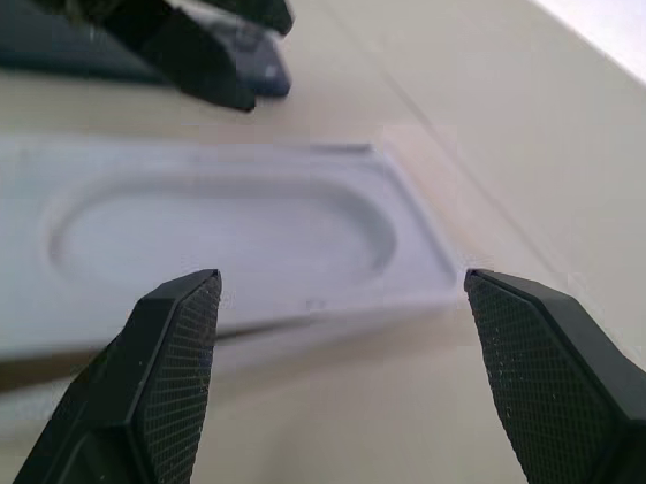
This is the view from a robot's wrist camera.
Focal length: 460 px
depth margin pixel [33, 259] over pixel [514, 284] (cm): 6.9
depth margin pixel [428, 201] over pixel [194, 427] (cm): 17.9
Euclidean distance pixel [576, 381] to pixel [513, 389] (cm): 1.8
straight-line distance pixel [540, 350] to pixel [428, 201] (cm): 19.0
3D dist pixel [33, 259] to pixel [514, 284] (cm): 15.3
